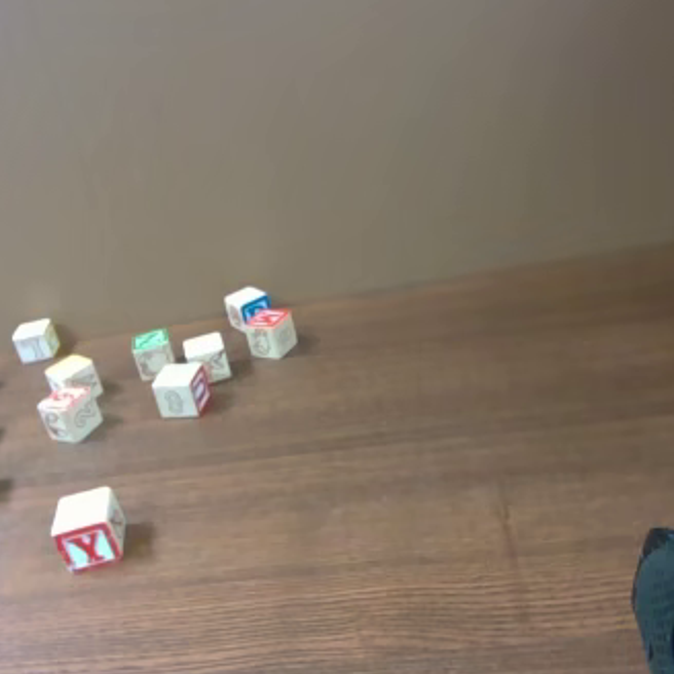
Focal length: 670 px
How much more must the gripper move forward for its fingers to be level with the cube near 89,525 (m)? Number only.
0.209
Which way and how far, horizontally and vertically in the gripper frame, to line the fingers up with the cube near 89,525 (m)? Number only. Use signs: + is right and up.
(-0.123, -0.182)
